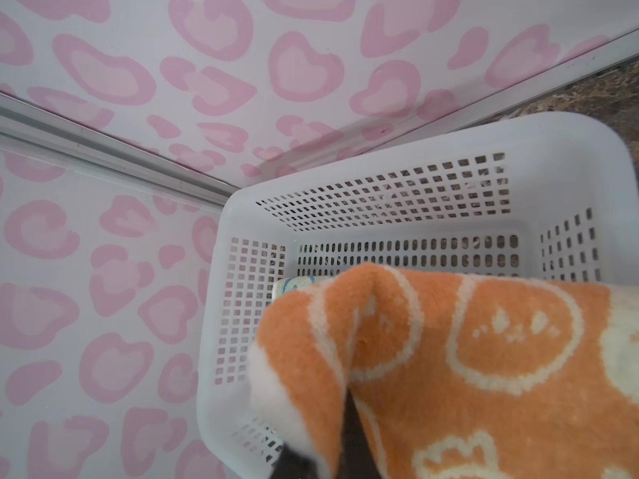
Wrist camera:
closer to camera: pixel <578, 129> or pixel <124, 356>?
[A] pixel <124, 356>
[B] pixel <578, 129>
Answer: [B] pixel <578, 129>
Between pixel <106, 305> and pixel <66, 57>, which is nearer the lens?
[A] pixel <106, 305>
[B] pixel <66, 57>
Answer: [B] pixel <66, 57>
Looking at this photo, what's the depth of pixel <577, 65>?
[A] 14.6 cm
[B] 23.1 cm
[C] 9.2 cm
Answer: [B] 23.1 cm
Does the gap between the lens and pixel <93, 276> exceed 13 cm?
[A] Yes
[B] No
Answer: [A] Yes
